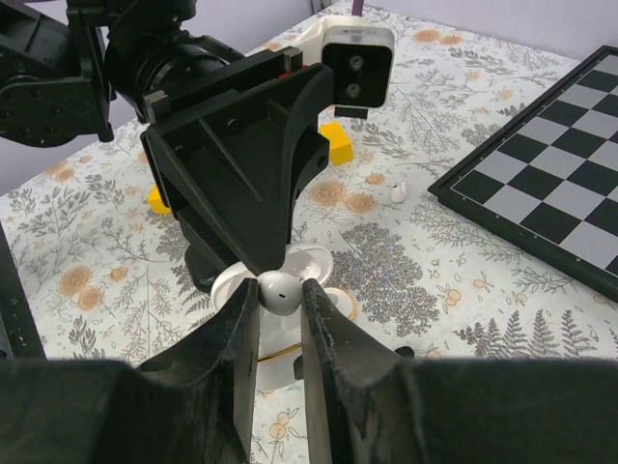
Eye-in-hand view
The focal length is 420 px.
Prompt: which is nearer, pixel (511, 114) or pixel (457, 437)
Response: pixel (457, 437)

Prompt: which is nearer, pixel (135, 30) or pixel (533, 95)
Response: pixel (135, 30)

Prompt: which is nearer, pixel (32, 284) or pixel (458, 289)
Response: pixel (458, 289)

